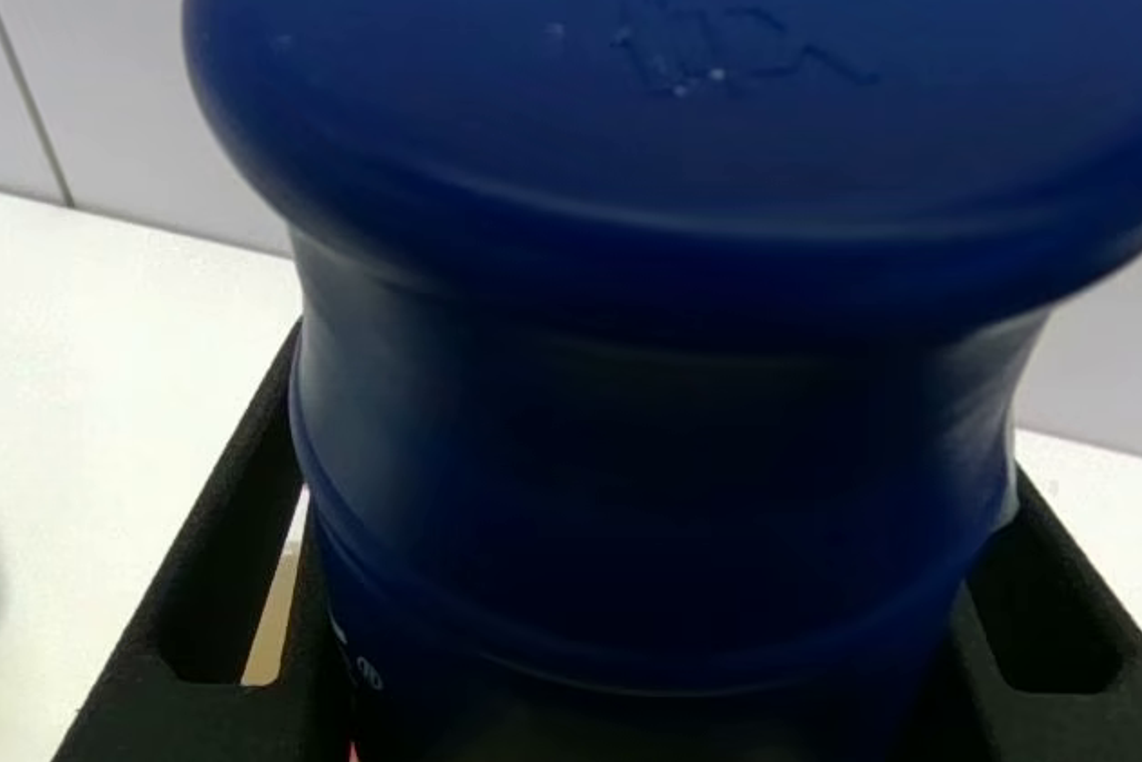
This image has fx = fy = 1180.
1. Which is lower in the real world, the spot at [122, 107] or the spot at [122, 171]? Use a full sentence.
Of the spot at [122, 107] and the spot at [122, 171], the spot at [122, 171] is lower.
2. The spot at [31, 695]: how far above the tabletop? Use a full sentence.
Measured up from the tabletop, the spot at [31, 695] is at 0 mm.
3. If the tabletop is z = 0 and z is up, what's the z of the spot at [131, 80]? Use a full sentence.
The spot at [131, 80] is 59 mm above the tabletop.
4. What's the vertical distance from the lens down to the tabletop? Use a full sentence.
The lens's height over the tabletop is 265 mm.
